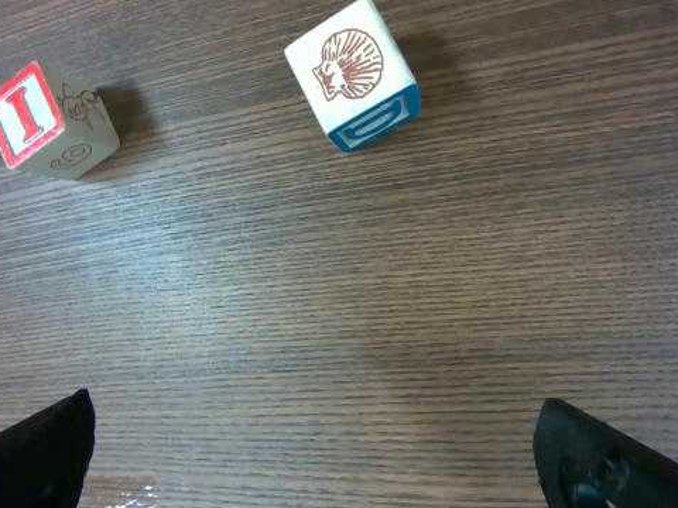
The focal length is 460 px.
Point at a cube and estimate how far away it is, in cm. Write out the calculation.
Location: (44, 110)
Edge pixels: (3, 158), (95, 90)
Size in pixels = √((95 − 3)² + (158 − 90)²) = 114 px
Actual size ≈ 4.4 cm
Distance = focal length × actual size ÷ size in pixels = 460 × 4.4 ÷ 114 = 17.8 cm
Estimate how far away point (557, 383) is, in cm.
14.6
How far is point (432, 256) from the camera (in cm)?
15.7
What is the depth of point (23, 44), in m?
0.204
